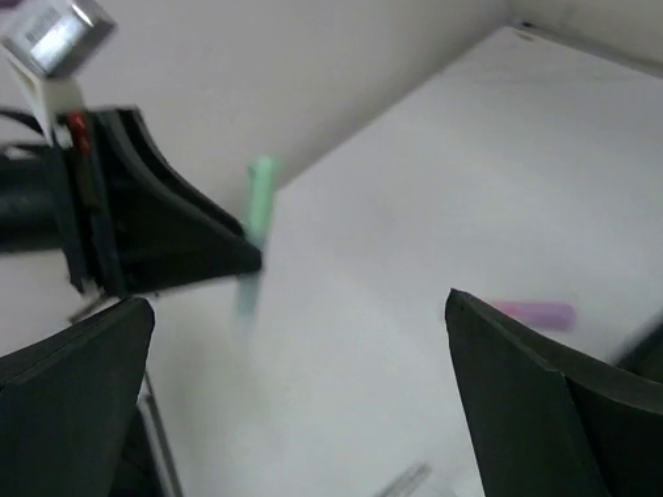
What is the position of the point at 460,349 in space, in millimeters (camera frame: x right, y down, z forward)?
(33, 26, 136)

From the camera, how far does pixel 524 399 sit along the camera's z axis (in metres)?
0.094

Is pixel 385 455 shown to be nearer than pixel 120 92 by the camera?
Yes

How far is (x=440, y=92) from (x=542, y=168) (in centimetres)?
21.8

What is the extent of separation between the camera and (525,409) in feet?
0.308

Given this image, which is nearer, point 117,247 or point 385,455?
point 117,247

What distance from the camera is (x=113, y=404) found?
11.9cm

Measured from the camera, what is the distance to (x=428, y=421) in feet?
1.538

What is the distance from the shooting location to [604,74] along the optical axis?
63.5cm

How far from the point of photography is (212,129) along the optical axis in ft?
2.284

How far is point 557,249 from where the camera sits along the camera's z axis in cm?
52.0

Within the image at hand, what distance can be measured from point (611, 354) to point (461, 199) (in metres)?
0.236

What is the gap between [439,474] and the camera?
0.439m

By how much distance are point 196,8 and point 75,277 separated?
0.456 m

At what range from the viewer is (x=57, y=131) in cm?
25.3

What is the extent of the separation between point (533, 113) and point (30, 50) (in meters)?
0.568

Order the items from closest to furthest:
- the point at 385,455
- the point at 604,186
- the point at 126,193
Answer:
the point at 126,193
the point at 385,455
the point at 604,186

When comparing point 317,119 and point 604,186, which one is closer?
point 604,186

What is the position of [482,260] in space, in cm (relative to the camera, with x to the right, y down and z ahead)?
(15.7, 1.2, 54.7)

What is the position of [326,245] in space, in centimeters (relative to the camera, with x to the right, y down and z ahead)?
(-0.7, -0.3, 64.8)

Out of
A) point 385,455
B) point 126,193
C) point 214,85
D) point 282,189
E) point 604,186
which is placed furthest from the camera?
point 282,189

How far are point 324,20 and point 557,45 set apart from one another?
31.6cm

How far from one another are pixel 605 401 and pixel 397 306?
0.485 meters
